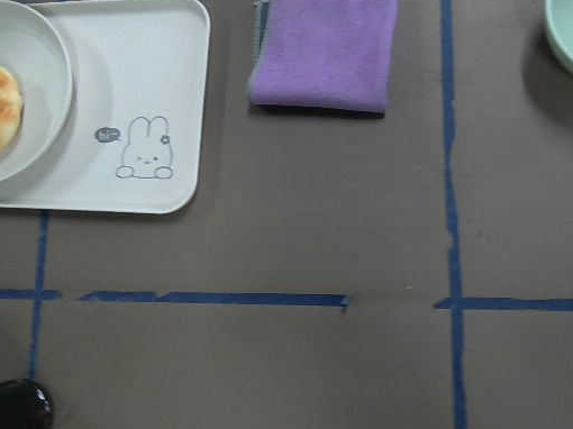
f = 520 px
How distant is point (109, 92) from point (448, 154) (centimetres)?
34
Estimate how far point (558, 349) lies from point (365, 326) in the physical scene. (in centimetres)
15
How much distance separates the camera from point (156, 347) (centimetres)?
48
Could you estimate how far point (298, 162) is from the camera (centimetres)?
48
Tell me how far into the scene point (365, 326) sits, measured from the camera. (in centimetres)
45
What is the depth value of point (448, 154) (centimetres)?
45
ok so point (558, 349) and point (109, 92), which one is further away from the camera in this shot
point (109, 92)
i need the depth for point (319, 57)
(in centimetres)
48
